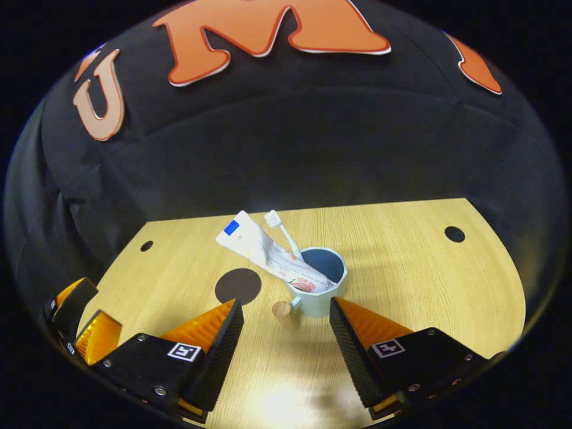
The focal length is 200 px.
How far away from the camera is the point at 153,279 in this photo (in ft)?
1.230

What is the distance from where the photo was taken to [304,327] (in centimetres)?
23.9

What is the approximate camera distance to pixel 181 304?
31.0 centimetres

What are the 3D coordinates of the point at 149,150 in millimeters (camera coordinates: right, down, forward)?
(-313, -171, 334)

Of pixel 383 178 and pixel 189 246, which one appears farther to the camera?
pixel 189 246

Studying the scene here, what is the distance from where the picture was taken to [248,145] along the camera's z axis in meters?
0.327

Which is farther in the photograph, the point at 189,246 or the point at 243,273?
the point at 189,246

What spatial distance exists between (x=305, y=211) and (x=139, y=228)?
638 millimetres

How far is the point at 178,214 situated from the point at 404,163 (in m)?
0.642

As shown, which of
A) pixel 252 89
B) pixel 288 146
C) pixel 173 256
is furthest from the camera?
pixel 173 256

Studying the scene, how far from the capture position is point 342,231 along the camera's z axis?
392 mm

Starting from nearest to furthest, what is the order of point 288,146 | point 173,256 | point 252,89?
point 252,89
point 288,146
point 173,256

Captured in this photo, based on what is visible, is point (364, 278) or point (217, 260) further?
point (217, 260)

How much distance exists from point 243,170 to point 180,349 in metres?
0.372

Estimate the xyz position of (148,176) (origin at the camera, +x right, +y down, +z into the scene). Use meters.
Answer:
(-0.371, -0.120, 0.409)

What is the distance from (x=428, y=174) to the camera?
0.324 metres

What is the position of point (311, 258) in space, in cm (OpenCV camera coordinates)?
(3.5, 6.7, 24.7)

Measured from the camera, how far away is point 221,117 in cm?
27.6

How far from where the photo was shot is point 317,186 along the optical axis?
40.3cm

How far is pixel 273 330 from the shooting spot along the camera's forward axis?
0.801ft

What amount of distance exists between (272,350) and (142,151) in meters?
0.529

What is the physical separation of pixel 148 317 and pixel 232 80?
54.1 centimetres

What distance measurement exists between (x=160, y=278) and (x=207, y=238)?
17.9 cm
